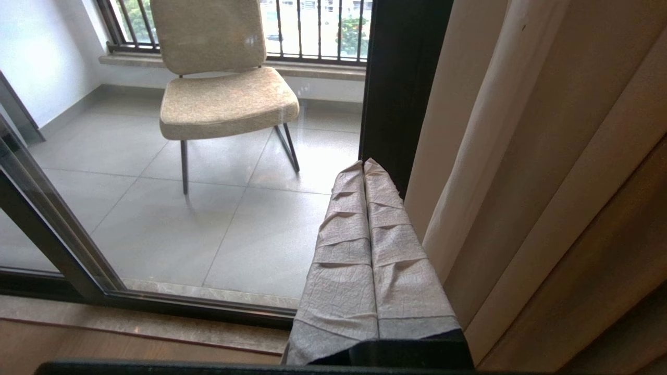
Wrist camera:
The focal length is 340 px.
**Question:** What distance is point (252, 305) from the camera at (cm)? Return JSON.
**Answer:** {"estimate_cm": 118.0}

**Question:** Depth of point (97, 330) from the viewer (cm)? Return JSON.
**Answer:** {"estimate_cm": 117.3}

**Question:** So which is further, point (150, 347) or point (384, 157)? Return JSON.
**Answer:** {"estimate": "point (150, 347)"}

**Question:** Looking at this photo, what's the depth of point (164, 314) (cm)? Return JSON.
**Answer:** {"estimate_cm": 123.8}

**Question:** Need depth of point (142, 314) from the camera. [cm] Return JSON.
**Answer:** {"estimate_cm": 123.0}

**Question:** Straight-line distance, point (150, 347) to point (252, 305) (cm)? Return JSON.
**Answer:** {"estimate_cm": 37.1}

